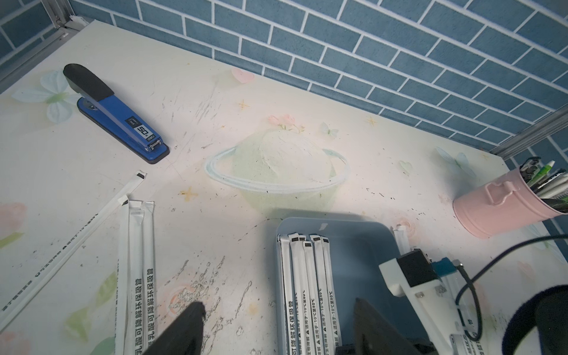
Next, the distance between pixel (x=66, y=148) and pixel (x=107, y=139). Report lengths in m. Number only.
0.05
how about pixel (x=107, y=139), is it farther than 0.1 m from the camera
yes
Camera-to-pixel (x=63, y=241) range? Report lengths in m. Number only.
0.22
